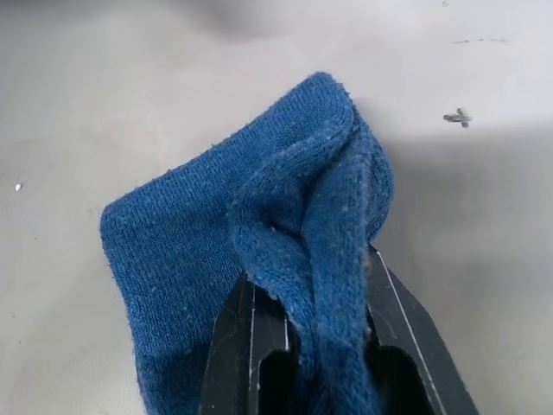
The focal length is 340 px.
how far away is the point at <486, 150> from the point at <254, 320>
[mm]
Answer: roughly 96 millimeters
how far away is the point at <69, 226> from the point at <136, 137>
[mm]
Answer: roughly 41 millimeters
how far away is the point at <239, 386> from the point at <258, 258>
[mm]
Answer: roughly 24 millimeters
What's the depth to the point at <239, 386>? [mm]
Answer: roughly 55 millimeters
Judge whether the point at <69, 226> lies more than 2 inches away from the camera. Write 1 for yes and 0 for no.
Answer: 1
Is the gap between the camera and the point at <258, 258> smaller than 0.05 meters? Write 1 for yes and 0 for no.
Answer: 0
